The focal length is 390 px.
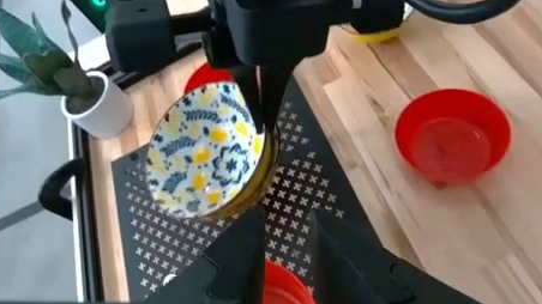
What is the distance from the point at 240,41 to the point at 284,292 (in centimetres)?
18.4

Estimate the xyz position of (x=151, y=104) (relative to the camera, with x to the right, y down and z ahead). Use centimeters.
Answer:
(-21.3, -8.4, 68.7)

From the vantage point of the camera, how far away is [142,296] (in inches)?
13.95

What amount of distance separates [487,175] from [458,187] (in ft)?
0.115

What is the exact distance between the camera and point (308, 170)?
0.362m

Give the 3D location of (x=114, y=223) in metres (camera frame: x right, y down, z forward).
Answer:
(-0.243, 0.111, 0.592)

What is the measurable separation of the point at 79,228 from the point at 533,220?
0.606 m

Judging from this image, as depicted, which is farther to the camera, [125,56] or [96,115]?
[96,115]

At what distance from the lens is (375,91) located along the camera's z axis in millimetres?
559

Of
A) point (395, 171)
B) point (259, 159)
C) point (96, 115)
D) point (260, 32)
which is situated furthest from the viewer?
point (96, 115)

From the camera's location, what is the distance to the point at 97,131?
0.654 meters

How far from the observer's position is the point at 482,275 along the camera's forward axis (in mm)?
414

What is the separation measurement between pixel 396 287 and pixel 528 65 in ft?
1.825

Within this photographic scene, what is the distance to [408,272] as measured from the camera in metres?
0.070

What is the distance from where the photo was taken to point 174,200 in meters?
0.326

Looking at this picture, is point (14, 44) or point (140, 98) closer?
point (14, 44)

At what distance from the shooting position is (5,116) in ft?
7.372

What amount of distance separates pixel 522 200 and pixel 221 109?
0.346 meters

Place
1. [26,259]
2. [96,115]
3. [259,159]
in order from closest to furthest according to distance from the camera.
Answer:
[259,159], [96,115], [26,259]

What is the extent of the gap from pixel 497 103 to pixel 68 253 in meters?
1.712

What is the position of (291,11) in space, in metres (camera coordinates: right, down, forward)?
(0.010, -0.070, 0.196)

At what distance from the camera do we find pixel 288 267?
0.327m

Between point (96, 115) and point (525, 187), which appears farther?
point (96, 115)
